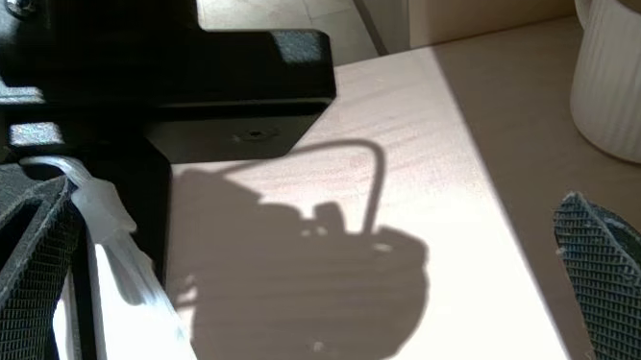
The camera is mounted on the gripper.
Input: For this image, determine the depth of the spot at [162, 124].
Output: 5.9 inches
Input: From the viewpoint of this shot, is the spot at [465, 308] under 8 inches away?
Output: no
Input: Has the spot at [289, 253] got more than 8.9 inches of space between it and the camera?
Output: yes
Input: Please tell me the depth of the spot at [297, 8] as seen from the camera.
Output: 77.9 inches
